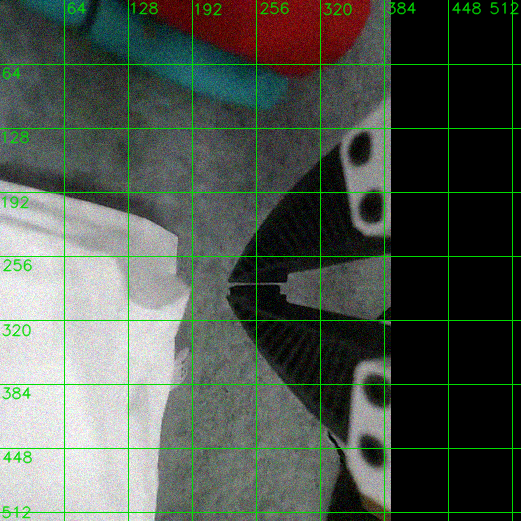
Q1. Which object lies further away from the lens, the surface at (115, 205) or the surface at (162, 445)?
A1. surface at (162, 445)

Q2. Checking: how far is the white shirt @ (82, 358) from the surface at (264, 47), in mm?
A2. 131

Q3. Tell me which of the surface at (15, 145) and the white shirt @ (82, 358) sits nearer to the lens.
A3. surface at (15, 145)

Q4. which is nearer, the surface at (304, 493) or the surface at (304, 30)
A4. surface at (304, 30)

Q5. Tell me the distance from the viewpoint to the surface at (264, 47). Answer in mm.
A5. 127

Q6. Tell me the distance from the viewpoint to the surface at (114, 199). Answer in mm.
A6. 148

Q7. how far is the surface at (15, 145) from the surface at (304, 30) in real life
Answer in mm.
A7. 104

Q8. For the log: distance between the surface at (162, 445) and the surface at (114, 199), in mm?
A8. 119

